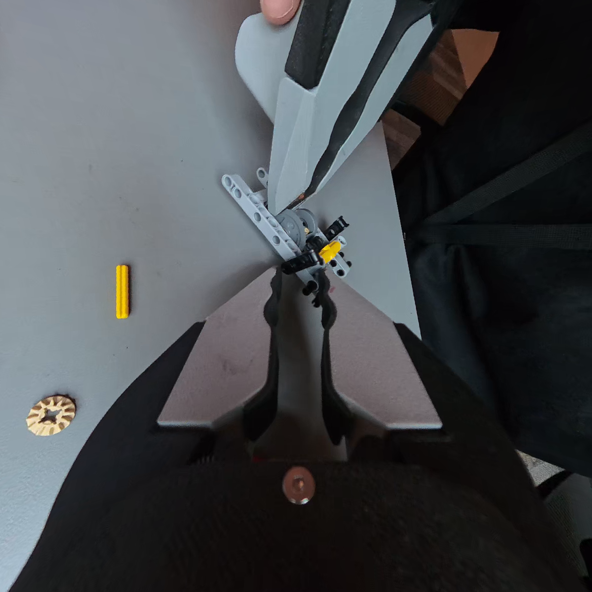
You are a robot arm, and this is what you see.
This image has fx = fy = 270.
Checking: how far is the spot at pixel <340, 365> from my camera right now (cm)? 7.8 centimetres
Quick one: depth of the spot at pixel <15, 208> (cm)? 11.2 centimetres
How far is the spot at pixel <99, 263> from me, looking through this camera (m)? 0.120 metres
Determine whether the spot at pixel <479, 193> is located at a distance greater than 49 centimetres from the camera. no
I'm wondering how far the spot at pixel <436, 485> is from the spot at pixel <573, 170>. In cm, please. 22.4 centimetres
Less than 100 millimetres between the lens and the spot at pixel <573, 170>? no
